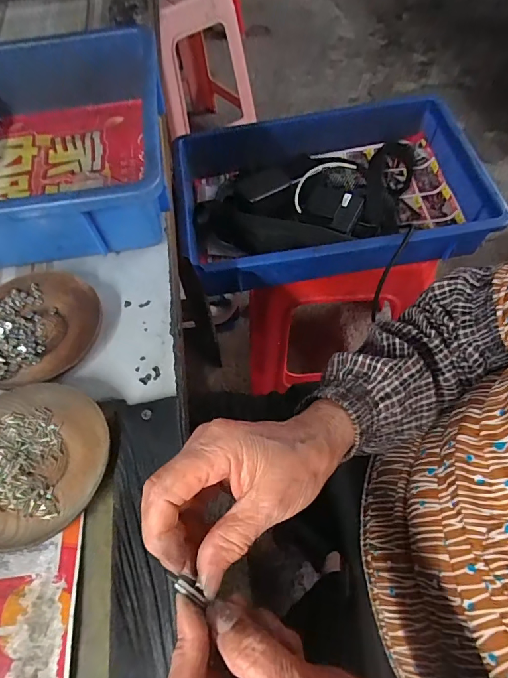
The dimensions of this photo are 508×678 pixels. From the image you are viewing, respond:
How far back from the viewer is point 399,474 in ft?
1.129

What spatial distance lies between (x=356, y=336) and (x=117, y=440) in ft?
2.983

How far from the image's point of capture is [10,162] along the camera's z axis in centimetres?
50.2

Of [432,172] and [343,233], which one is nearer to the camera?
[343,233]

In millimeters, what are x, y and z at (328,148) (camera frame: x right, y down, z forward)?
(128, -323, 716)

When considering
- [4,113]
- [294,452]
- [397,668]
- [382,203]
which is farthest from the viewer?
[382,203]

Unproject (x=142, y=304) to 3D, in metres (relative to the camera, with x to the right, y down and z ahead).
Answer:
(-0.102, -0.030, 0.376)

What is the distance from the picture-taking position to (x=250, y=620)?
0.613ft

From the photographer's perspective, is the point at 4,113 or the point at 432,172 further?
the point at 432,172

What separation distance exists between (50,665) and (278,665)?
0.150m

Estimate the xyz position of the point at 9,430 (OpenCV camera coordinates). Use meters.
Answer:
(-0.181, 0.068, 0.299)

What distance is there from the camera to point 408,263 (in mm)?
592

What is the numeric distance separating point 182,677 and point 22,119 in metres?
0.621

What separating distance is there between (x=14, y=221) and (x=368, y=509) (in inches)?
15.73

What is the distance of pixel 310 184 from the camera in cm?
69.9

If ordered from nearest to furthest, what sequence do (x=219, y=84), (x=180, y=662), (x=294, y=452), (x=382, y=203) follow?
(x=180, y=662), (x=294, y=452), (x=382, y=203), (x=219, y=84)

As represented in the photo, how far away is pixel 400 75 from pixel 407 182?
144.8 centimetres

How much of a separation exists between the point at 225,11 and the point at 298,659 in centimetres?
161.2

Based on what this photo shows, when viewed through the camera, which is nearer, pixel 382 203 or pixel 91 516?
pixel 91 516

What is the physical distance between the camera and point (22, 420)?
0.995 feet

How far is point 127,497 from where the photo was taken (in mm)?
269

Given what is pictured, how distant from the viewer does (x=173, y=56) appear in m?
1.285

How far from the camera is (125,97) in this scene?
21.16 inches
